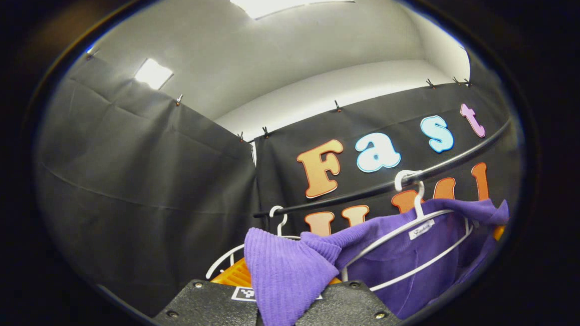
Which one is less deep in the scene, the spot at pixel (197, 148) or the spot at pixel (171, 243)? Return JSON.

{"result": "spot at pixel (171, 243)"}

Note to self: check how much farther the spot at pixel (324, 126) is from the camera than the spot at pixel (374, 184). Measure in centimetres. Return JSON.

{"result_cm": 29.2}

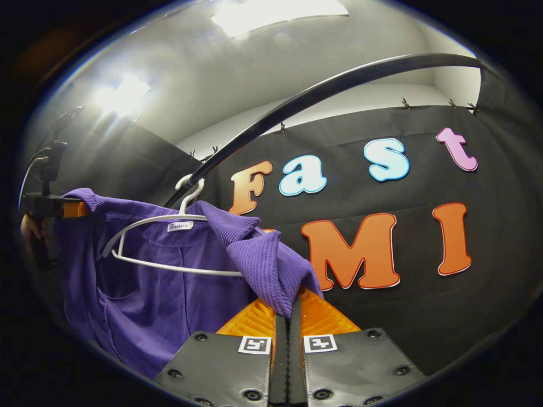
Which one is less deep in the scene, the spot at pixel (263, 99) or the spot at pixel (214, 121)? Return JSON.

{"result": "spot at pixel (263, 99)"}

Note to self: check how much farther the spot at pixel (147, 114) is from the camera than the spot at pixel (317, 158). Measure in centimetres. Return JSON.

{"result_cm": 103.9}

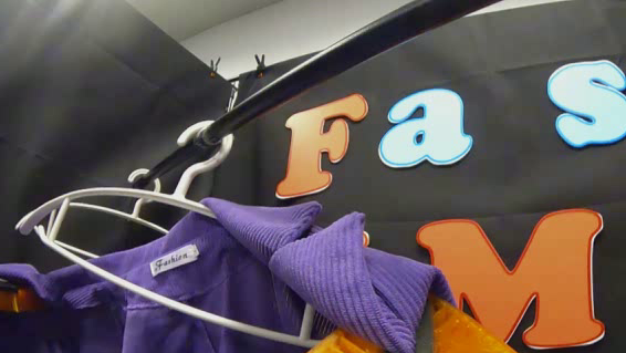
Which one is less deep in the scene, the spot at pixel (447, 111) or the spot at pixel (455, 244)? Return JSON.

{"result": "spot at pixel (455, 244)"}

